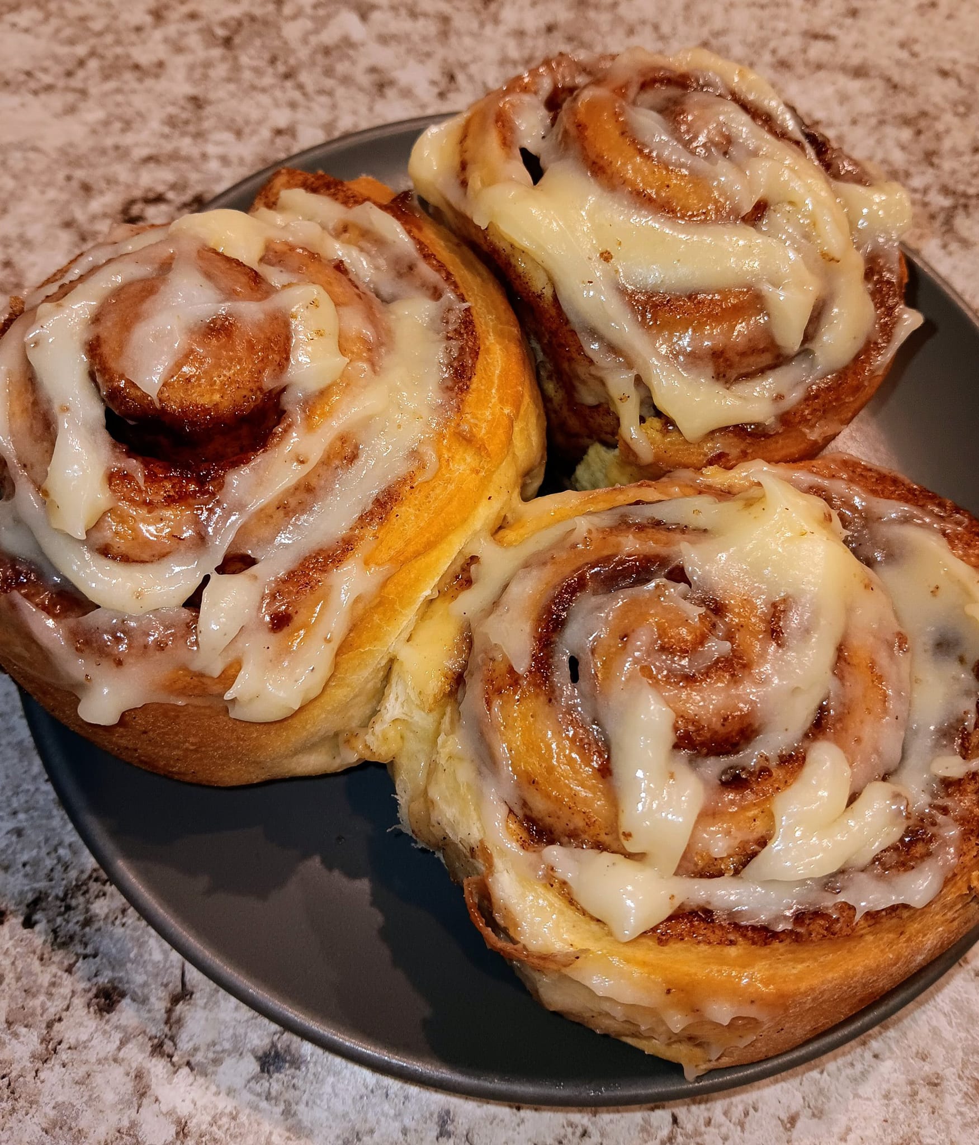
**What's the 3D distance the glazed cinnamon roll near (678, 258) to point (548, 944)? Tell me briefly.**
Best guess: 116 mm.

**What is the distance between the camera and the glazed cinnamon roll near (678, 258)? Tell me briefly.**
238 mm, roughly.

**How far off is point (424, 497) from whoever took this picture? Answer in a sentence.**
I'd say 227 mm.

